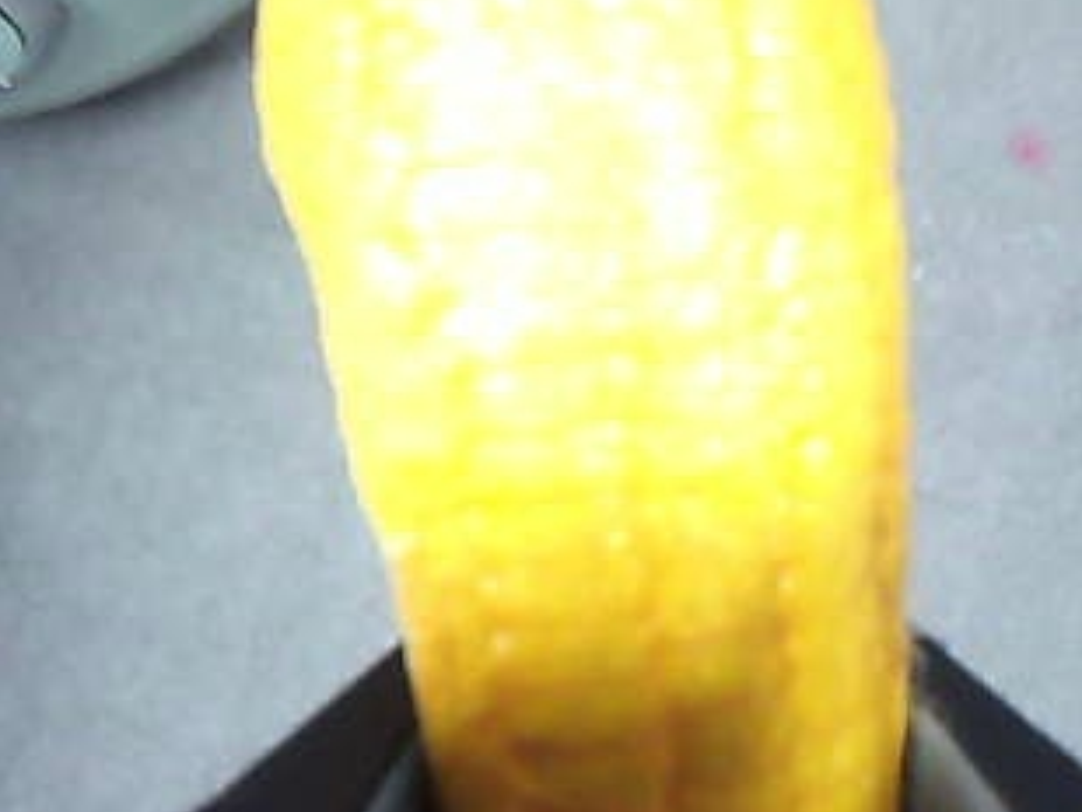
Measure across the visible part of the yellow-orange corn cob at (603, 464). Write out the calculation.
Physical size ≈ 3.5 cm
Edge pixels: (363, 487), (906, 436)
Apparent size = √((906 − 363)² + (487 − 436)²) = 545 px
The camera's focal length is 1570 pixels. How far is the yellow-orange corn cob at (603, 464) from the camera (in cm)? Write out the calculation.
Distance = focal length × physical size / apparent size = 1570 × 3.5 / 545 = 10.1 cm
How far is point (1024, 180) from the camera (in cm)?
42.3
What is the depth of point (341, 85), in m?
0.093
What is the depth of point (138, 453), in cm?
42.6
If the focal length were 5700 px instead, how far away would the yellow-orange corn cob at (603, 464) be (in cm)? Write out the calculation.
Distance = focal length × physical size / apparent size = 5700 × 3.5 / 545 = 36.6 cm
